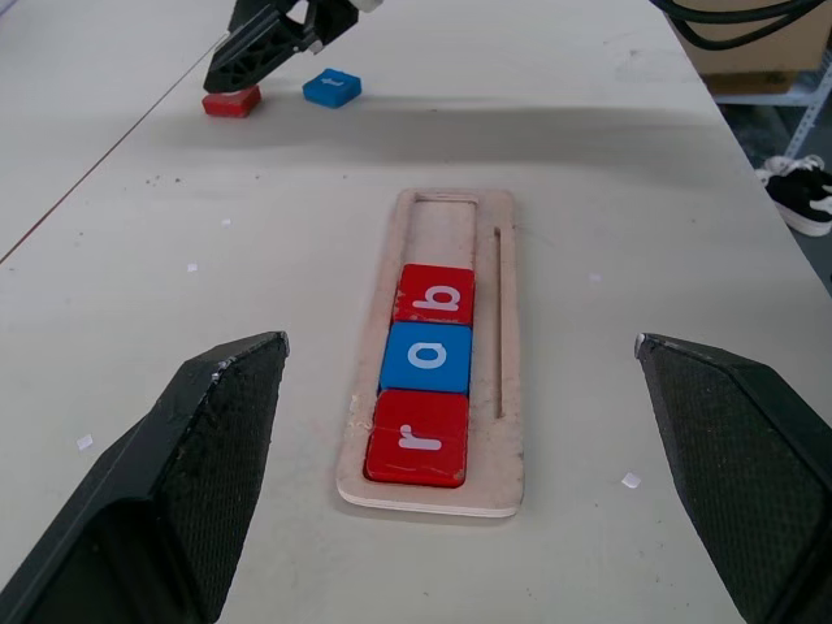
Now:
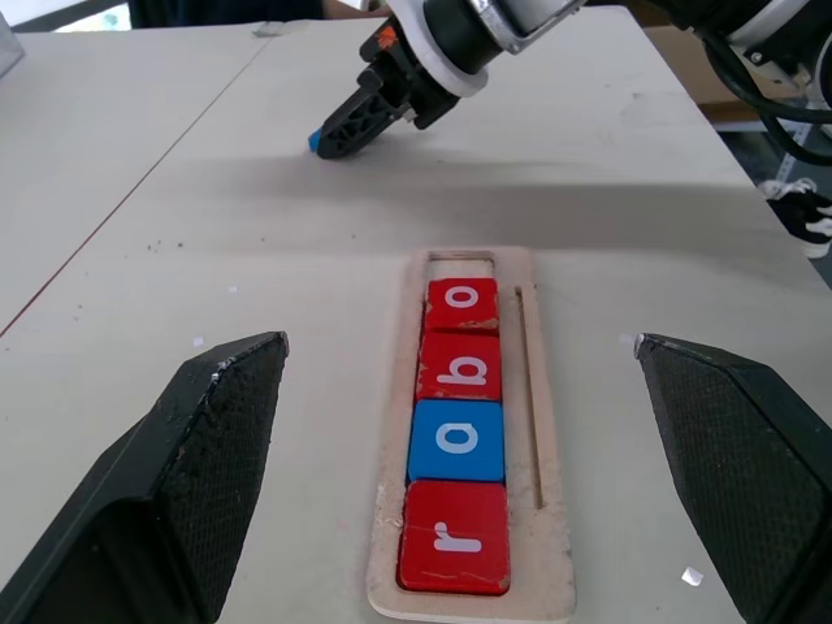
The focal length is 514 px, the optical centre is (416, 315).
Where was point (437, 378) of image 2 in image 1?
[413, 304]
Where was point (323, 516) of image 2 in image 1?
[300, 420]
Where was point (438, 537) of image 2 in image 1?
[403, 437]
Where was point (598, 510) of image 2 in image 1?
[553, 422]
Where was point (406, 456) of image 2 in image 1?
[379, 371]
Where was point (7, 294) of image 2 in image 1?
[11, 221]
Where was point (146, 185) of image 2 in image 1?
[145, 124]
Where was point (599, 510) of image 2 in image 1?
[554, 422]
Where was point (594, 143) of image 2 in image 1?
[586, 98]
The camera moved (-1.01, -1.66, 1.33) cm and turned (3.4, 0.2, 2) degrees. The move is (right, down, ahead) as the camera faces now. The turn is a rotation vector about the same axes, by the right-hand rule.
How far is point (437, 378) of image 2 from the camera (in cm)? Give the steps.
Same point in image 1: (413, 304)
Lens distortion: small
Corrected for the turn = (413, 304) rotated by (-3.4, -0.2, -2) degrees = (411, 335)
Parallax in y = 335 - 378 = -43 px
Pixels from centre = 335 - 315 = 20 px
Depth = (focal length * move down - pixels from centre * move ahead) / parallax = (514 * (-1.66) - 20 * 1.33) / (-43) = (-853.24 - 26.6) / (-43) = -879.84 / (-43) = 20.5 cm
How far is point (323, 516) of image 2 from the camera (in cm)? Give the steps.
Same point in image 1: (300, 420)
Lens distortion: small
Corrected for the turn = (300, 420) rotated by (-3.4, -0.2, -2) degrees = (301, 456)
Parallax in y = 456 - 516 = -60 px
Pixels from centre = 456 - 315 = 141 px
Depth = (focal length * move down - pixels from centre * move ahead) / parallax = (514 * (-1.66) - 141 * 1.33) / (-60) = (-853.24 - 187.53) / (-60) = -1040.77 / (-60) = 17.3 cm
